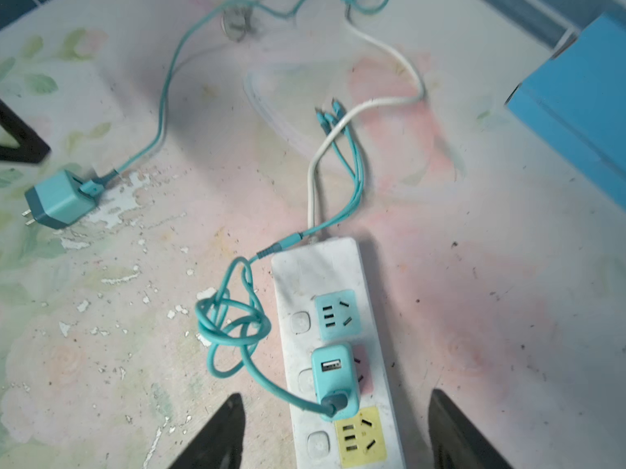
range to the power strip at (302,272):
239 millimetres.
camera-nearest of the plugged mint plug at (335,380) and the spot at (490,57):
The plugged mint plug at (335,380).
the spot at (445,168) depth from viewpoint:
283 millimetres.
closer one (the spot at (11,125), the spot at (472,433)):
The spot at (472,433).
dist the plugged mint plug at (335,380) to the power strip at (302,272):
90 millimetres.
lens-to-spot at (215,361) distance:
255 millimetres.
